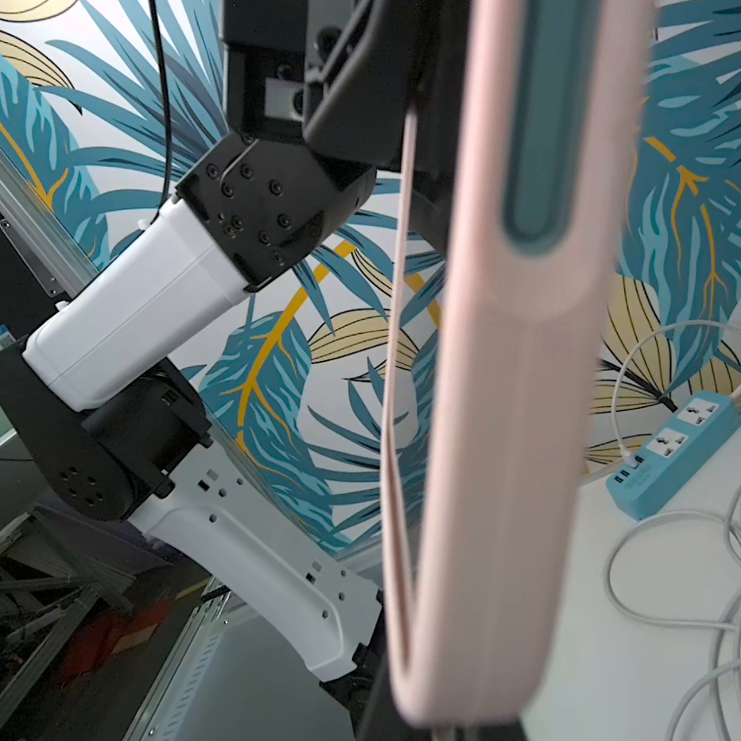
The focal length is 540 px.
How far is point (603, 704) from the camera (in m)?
0.436
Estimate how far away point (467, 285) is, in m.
0.051
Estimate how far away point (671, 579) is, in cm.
48.9
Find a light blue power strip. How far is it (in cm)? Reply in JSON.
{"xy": [643, 486], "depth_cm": 55.9}
